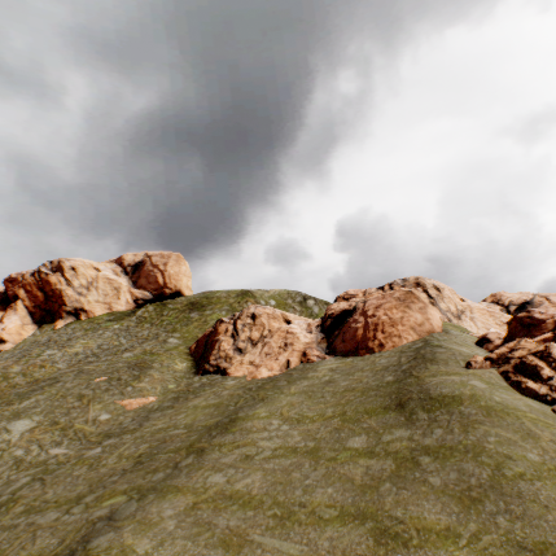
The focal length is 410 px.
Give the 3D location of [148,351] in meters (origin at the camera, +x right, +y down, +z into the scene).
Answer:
(-13.00, 7.78, 43.93)

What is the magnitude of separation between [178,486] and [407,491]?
8.20m

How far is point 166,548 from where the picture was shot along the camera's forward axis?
37.4ft

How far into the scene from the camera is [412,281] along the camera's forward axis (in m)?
58.0

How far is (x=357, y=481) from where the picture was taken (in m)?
13.0

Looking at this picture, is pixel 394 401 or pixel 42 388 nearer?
pixel 394 401

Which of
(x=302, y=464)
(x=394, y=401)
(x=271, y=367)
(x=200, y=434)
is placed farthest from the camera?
(x=271, y=367)

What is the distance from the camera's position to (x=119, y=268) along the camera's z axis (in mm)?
71515

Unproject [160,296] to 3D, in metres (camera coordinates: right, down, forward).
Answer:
(-18.64, 3.28, 69.66)

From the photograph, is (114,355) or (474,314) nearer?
(114,355)

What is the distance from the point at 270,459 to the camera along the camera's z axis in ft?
51.7

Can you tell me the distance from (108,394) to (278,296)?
34061 mm

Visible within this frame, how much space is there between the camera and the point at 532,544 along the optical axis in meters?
9.17

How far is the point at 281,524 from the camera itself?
11.7 meters

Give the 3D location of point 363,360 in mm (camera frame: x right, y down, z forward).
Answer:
(5930, 5779, 27636)

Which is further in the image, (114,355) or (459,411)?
(114,355)

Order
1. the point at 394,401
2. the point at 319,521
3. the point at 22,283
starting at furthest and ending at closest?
the point at 22,283, the point at 394,401, the point at 319,521

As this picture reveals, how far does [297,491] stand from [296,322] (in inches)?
1053

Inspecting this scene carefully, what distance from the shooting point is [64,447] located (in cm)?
2527

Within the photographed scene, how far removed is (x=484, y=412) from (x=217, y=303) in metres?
48.9

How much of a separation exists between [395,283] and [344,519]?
165 feet

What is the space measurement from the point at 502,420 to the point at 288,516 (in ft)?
27.9

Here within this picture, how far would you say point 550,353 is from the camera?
60.2 feet
